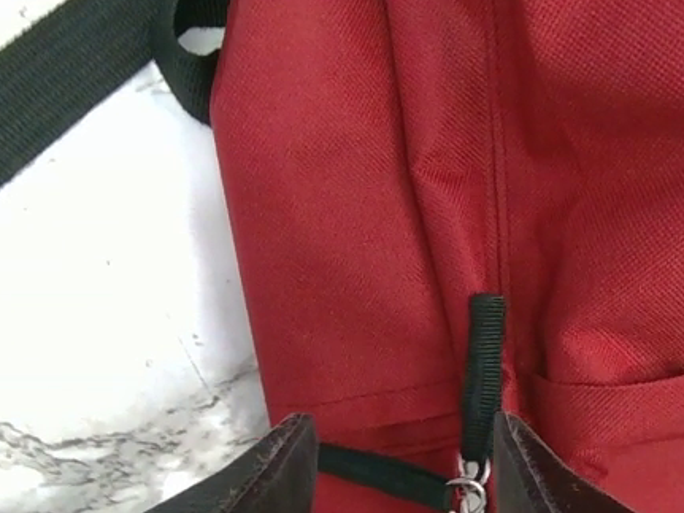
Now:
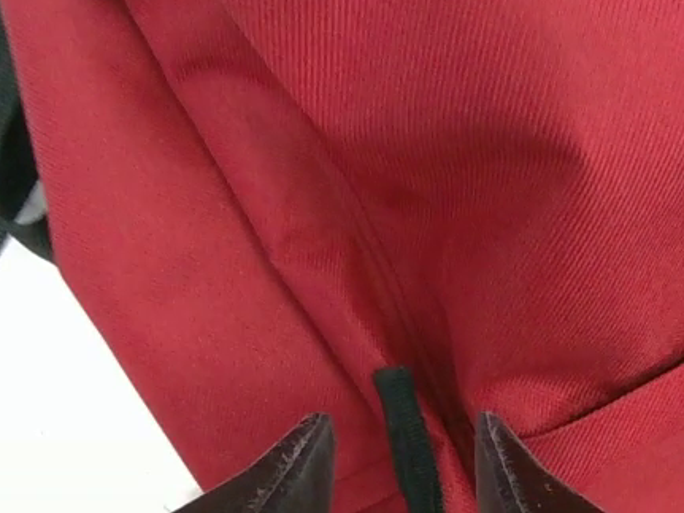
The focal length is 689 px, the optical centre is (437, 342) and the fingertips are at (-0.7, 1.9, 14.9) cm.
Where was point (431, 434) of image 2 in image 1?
[503, 367]
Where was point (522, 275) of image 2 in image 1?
[638, 244]
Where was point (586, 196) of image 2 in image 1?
out of view
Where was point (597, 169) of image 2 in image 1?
out of view
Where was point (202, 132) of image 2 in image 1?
[395, 35]
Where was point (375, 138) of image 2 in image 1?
[580, 85]
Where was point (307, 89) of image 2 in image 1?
[543, 21]
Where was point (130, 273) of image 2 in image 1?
[287, 129]
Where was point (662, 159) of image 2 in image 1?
out of view
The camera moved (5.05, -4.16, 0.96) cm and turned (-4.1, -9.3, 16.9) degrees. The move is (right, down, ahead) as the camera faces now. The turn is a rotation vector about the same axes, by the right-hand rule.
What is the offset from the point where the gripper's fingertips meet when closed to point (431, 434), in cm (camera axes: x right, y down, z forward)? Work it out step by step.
In image 1: (503, 367)
Lens distortion: small
Corrected for the turn = (503, 367) rotated by (4.1, 9.3, -16.9) degrees = (614, 281)
Shift in x = 614 - 431 = 183 px
Pixels from centre = 614 - 437 = 177 px
Depth = (focal length * move right - pixels from centre * move ahead) / shift = (689 * 5.05 - 177 * 0.96) / 183 = (3479.45 - 169.92) / 183 = 3309.53 / 183 = 18.1 cm
Right of the camera = (x - centre x) * depth / focal length = (431 - 437) * 18.1 / 689 = -0.2 cm
Down from the camera = (y - centre y) * depth / focal length = (434 - 342) * 18.1 / 689 = 2.4 cm
From the fingertips = (right, down, depth) - fingertips = (-0.2, 2.4, 18.1) - (-0.7, 1.9, 14.9) = (0.5, 0.5, 3.2) cm
Between the fingers? no
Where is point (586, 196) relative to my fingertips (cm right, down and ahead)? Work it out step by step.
In image 1: out of view, so can't triangulate
Depth by eye ~ 13.3 cm
Right of the camera = (x - centre x) * depth / focal length = (586 - 437) * 13.3 / 689 = 2.9 cm
Down from the camera = (y - centre y) * depth / focal length = (196 - 342) * 13.3 / 689 = -2.8 cm
From the fingertips = (right, down, depth) - fingertips = (2.9, -2.8, 13.3) - (-0.7, 1.9, 14.9) = (3.6, -4.7, -1.6) cm
Between the fingers? no
